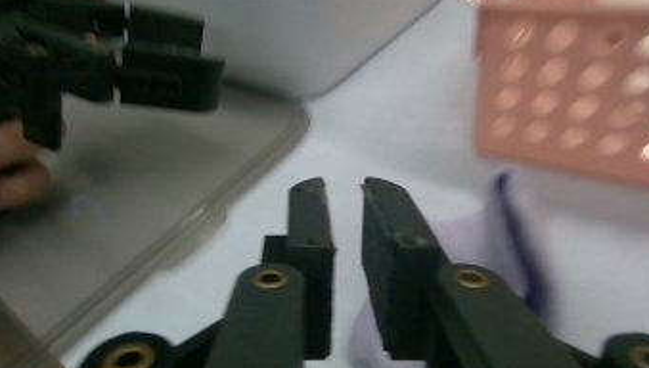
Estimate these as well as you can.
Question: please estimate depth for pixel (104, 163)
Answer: approximately 265 millimeters

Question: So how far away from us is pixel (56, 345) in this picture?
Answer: approximately 172 millimeters

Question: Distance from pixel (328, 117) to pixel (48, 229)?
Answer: approximately 176 millimeters

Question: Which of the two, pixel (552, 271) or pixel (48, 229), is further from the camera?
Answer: pixel (48, 229)

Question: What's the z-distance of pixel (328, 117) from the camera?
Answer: approximately 270 millimeters

